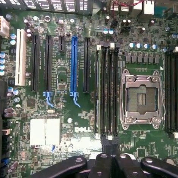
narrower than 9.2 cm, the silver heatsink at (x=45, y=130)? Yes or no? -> Yes
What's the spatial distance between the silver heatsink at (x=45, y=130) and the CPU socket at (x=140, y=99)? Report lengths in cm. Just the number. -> 16.5
